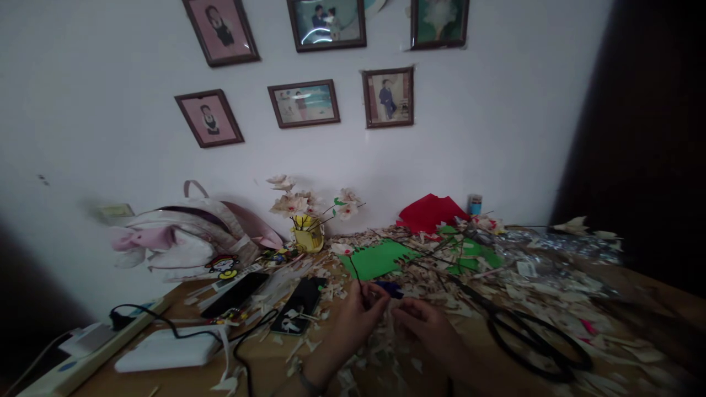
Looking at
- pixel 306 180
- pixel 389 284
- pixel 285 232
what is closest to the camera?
pixel 389 284

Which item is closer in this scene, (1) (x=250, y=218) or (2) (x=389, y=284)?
(2) (x=389, y=284)

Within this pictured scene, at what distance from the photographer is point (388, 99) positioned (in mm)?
537

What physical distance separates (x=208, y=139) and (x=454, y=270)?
928mm

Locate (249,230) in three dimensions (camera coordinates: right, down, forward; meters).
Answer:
(-0.412, 0.179, 0.687)

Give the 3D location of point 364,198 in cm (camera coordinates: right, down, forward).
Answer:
(4.4, 1.1, 66.1)

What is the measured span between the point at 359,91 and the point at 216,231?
0.70 meters

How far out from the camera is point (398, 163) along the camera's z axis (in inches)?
24.24

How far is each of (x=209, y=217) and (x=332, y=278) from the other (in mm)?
457

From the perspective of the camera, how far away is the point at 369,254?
0.54m

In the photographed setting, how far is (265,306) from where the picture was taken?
0.40 m

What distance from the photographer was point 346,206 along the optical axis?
0.55 m

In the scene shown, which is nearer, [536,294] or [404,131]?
[536,294]

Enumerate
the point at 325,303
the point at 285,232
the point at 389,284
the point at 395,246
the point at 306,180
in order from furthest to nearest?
the point at 285,232 → the point at 306,180 → the point at 395,246 → the point at 325,303 → the point at 389,284

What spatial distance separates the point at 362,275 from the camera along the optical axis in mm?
463

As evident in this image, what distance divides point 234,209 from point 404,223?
652 mm

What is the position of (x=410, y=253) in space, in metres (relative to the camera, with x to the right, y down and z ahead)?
(0.177, 0.232, 0.528)

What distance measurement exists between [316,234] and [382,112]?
1.899 ft

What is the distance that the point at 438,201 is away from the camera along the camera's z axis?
66.4 centimetres

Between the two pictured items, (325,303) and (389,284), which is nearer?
(389,284)

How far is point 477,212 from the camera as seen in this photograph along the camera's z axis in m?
0.65

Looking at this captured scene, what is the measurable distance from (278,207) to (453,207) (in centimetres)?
62.2

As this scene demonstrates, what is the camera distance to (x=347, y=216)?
545mm
